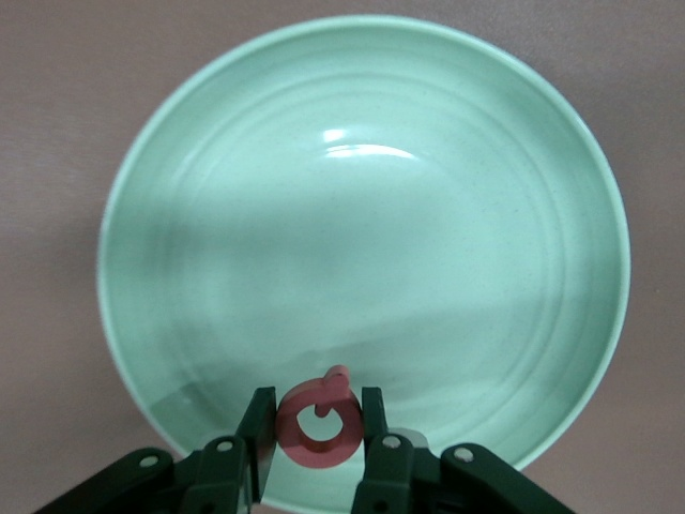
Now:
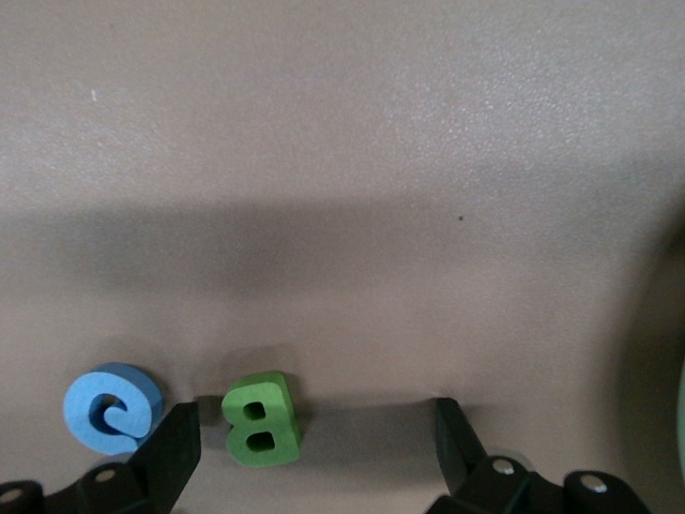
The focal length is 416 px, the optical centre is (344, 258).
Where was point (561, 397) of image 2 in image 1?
[108, 353]
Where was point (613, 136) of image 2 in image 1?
[67, 159]
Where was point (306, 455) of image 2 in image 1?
out of view
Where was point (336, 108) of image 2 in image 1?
out of view
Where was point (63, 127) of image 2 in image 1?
out of view
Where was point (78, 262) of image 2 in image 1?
out of view
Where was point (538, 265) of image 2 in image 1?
[53, 260]
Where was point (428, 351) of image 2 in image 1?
[4, 335]
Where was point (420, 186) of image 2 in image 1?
out of view
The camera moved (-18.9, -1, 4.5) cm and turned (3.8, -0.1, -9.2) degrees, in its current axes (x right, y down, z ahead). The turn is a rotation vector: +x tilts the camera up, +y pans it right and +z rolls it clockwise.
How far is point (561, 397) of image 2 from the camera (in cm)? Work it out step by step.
Same point in image 1: (108, 353)
Lens distortion: small
Without the rotation = (108, 353) rotated by (-3.8, 0.1, 9.2) degrees = (91, 343)
Disparity in x = 91 - 561 = -470 px
Pixels from centre = 91 - 344 = -253 px
Depth = (focal length × move right - pixels from centre × move ahead) / disparity = (416 × (-18.9) - (-253) × 4.5) / (-470) = (-7862.4 - (-1138.5)) / (-470) = -6723.9 / (-470) = 14.3 cm
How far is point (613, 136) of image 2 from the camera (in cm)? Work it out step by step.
Same point in image 1: (67, 159)
Lens distortion: small
Without the rotation = (67, 159) rotated by (-3.8, 0.1, 9.2) degrees = (90, 146)
Disparity in x = 90 - 613 = -523 px
Pixels from centre = 90 - 344 = -254 px
Depth = (focal length × move right - pixels from centre × move ahead) / disparity = (416 × (-18.9) - (-254) × 4.5) / (-523) = (-7862.4 - (-1143)) / (-523) = -6719.4 / (-523) = 12.8 cm
